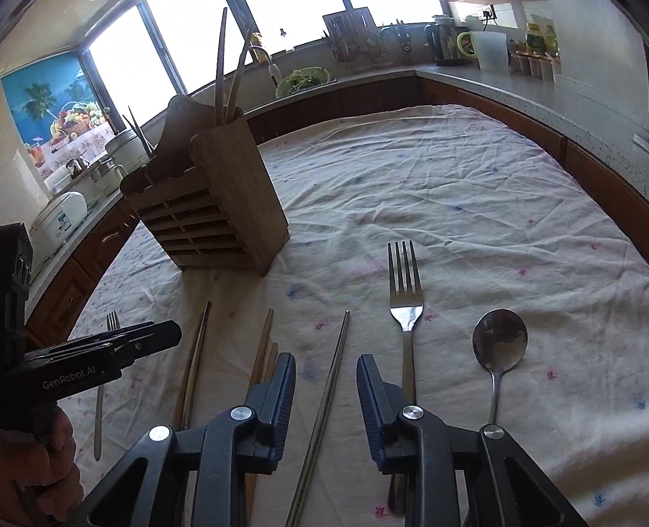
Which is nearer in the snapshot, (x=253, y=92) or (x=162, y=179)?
(x=162, y=179)

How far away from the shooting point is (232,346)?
0.198 m

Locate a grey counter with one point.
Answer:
(519, 91)

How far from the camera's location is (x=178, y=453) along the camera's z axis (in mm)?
57

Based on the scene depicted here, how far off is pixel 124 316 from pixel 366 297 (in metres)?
0.305

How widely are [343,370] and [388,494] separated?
0.080m

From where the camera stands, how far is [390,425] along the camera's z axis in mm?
70

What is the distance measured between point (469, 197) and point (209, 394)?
28.8 centimetres

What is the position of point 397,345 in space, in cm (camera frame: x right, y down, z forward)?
(4.5, 4.9, 16.0)

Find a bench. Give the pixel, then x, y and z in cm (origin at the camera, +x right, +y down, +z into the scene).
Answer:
[474,198], at (14.8, -6.7, 23.9)

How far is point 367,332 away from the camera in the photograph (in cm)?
17.4

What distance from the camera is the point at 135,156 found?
1388 millimetres

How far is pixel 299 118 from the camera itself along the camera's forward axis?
1128 millimetres

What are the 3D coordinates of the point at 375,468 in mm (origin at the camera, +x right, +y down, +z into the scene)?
(26, 102, 109)

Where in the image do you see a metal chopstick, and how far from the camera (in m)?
[331,386], 0.152 m

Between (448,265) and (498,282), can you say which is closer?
(498,282)

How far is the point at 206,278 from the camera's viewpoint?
10.93 inches

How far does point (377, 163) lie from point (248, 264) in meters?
0.224

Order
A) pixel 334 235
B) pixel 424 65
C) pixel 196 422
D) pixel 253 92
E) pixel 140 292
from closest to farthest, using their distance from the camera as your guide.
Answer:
pixel 196 422 < pixel 334 235 < pixel 140 292 < pixel 424 65 < pixel 253 92

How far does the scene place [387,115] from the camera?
18.60 inches

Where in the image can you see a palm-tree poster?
(49, 104)
